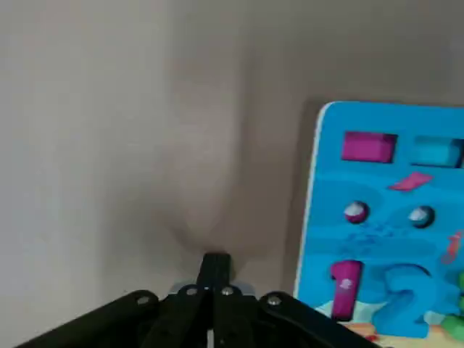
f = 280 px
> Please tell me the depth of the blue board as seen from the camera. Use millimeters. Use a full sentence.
Measured from the camera, the blue board is 135 millimeters away.
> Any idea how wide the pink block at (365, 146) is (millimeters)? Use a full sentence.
To fit around the pink block at (365, 146), the fingers should spread 13 millimeters.
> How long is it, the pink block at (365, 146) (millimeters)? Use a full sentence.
In real life, the pink block at (365, 146) is about 24 millimeters long.
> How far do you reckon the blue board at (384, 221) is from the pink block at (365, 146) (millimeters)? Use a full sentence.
The 3D distance between the blue board at (384, 221) and the pink block at (365, 146) comes to 38 millimeters.
